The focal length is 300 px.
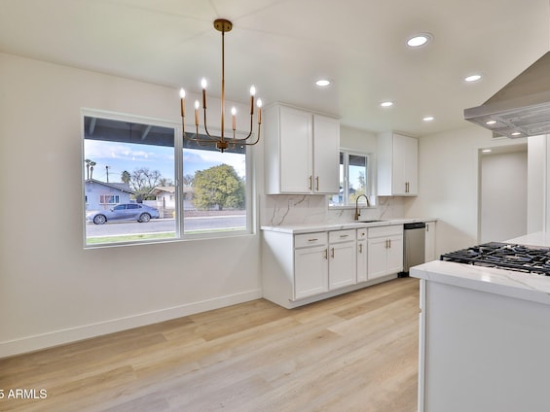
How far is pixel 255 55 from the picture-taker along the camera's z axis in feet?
8.36

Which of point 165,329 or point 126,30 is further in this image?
point 165,329

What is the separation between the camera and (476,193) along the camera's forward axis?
15.7ft

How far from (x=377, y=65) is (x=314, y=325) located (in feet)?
8.49

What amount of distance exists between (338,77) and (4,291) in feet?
11.5

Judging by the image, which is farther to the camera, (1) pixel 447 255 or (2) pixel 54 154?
(2) pixel 54 154

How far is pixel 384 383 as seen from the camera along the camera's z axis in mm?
2083

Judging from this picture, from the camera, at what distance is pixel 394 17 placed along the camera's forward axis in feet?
6.51

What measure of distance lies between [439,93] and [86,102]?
3702 millimetres

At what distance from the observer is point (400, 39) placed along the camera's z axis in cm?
225

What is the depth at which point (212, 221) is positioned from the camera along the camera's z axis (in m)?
3.69

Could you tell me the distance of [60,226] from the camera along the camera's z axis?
2.81 m

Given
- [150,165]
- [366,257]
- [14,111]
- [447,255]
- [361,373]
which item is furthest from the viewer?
[366,257]

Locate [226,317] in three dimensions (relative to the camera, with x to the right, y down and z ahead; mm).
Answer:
(-528, 1224, 3338)

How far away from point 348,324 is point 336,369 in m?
0.87

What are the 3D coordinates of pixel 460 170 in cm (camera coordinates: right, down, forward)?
(316, -60, 498)

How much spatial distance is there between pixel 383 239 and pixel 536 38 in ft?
9.61

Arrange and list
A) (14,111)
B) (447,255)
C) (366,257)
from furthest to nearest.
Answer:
(366,257) → (14,111) → (447,255)

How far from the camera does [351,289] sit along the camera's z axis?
13.7 ft

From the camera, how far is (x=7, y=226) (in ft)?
8.53

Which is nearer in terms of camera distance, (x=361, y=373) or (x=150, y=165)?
(x=361, y=373)

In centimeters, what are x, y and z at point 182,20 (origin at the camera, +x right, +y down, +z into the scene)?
(-63, -127, 209)

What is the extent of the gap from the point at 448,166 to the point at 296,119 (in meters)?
3.08
